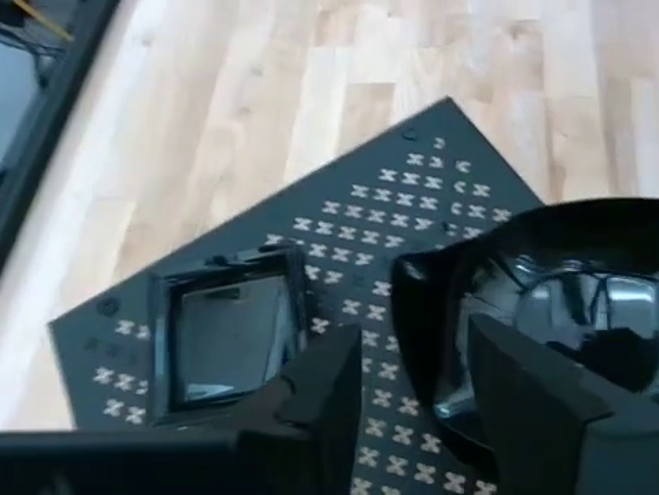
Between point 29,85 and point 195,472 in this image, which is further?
point 29,85

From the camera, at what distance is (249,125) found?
1.462 ft

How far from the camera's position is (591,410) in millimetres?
57

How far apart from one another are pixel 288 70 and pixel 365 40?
0.280ft

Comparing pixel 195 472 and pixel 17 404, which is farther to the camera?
pixel 17 404

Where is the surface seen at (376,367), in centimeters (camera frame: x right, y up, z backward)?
(2.0, -5.0, -18.3)

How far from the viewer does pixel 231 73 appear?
0.477 meters

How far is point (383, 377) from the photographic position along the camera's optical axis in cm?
18.1

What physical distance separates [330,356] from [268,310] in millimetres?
102

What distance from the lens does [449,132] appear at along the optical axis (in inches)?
8.67

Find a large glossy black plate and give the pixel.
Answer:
(613, 316)

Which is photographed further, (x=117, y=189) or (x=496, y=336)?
(x=117, y=189)

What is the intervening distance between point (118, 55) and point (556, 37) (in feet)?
1.543

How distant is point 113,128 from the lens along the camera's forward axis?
480mm

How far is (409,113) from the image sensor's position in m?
0.413

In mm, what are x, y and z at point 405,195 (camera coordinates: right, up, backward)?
(37, 25, -211)

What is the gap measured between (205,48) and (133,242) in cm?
23.1

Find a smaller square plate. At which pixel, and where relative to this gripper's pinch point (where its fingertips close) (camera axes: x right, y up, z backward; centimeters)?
(224, 330), offset (-6.1, -1.3, -7.2)

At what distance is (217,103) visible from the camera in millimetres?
465
